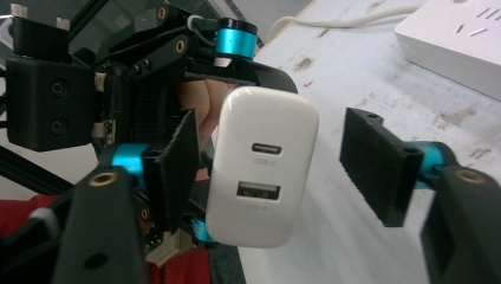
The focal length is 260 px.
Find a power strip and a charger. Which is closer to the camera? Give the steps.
Power strip: pixel (454, 40), depth: about 16.0 cm
Charger: pixel (264, 172), depth: about 7.2 cm
Depths: 7.2 < 16.0
Answer: charger
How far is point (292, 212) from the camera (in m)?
0.07
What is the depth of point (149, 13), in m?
0.12
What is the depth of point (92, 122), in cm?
14.6
